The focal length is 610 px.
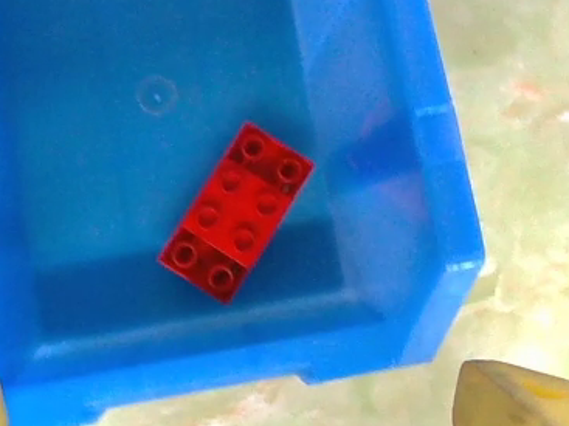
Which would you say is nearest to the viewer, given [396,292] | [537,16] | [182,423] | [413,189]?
[413,189]

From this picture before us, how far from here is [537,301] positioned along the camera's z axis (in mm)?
268

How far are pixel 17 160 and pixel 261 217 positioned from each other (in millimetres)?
105

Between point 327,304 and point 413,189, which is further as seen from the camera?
point 327,304

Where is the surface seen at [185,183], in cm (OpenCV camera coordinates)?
(-4.1, -1.2, 24.9)

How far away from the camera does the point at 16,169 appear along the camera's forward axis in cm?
24.0

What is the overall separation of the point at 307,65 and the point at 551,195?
0.12 m

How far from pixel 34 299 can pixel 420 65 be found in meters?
0.18

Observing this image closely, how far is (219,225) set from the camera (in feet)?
0.76

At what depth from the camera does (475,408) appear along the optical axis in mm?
92

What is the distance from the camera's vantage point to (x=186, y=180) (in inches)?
9.81

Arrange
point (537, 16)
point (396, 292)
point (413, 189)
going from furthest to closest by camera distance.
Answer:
point (537, 16), point (396, 292), point (413, 189)

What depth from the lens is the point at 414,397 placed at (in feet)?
0.86

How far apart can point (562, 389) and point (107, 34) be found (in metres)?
0.22

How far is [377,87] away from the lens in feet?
0.55

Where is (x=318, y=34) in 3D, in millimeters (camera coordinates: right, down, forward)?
(12, -66, 220)

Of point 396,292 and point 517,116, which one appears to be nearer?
point 396,292

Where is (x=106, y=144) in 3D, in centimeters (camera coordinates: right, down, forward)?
(-7.5, -2.9, 24.6)

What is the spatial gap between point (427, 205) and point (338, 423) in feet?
0.46

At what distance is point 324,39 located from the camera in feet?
0.70

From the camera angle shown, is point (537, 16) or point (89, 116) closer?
point (89, 116)

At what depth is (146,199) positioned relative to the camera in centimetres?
24.7

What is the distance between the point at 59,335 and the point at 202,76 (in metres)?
0.12
